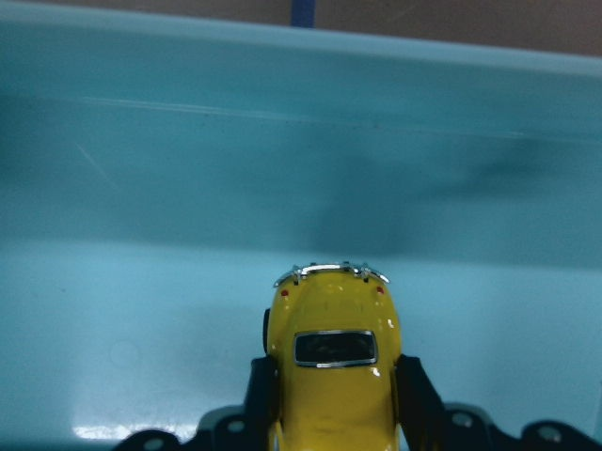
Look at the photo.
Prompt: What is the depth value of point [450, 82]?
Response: I'd estimate 11.5 cm.

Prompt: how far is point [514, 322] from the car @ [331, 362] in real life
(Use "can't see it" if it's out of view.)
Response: Somewhere around 12.0 cm.

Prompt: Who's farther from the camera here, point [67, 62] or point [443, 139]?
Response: It's point [443, 139].

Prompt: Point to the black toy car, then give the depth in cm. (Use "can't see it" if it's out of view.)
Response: can't see it

